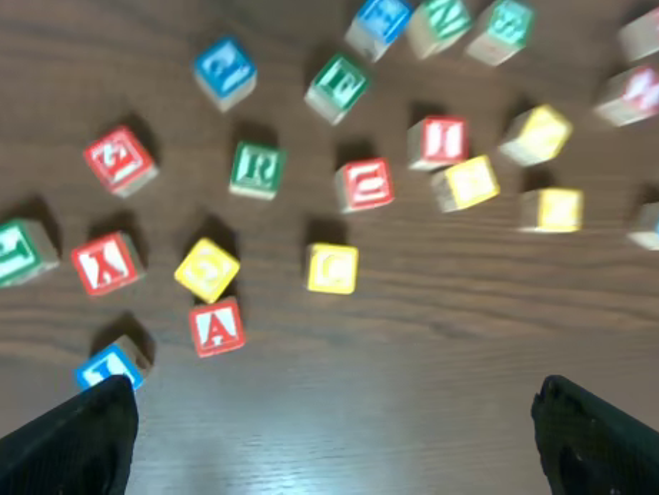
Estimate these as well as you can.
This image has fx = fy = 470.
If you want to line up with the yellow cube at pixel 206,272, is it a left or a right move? left
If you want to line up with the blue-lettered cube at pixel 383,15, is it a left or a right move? right
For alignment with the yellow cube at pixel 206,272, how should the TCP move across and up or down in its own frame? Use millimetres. left by 78 mm, down by 75 mm
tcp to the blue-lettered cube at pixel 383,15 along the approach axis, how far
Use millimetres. approximately 279 mm
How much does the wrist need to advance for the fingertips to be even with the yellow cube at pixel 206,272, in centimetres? approximately 18.0 cm
